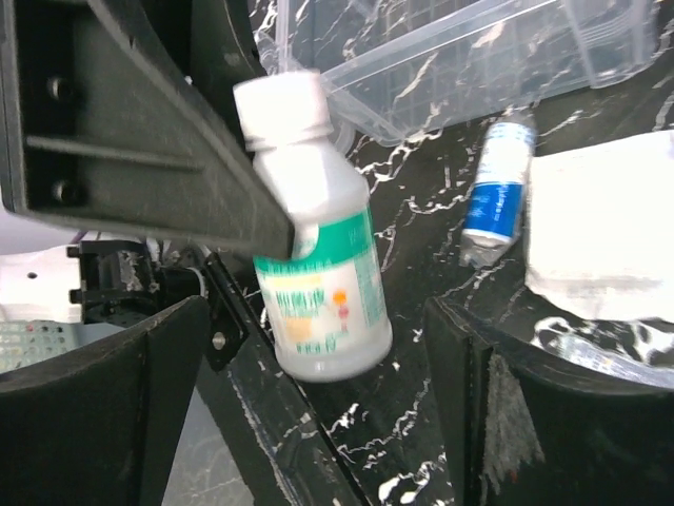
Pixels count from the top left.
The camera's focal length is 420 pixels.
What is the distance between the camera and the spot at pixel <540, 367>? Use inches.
It's 3.1 inches away.
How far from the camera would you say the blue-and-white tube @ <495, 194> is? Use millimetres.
It's roughly 278 millimetres from the lens.
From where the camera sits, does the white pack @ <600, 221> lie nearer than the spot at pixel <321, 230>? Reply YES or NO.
NO
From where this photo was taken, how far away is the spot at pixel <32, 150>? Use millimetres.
I'd estimate 116 millimetres.
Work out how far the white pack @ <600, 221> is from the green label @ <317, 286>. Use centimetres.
Around 21.0 centimetres.
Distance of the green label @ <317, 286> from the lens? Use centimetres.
Its depth is about 12.7 centimetres.
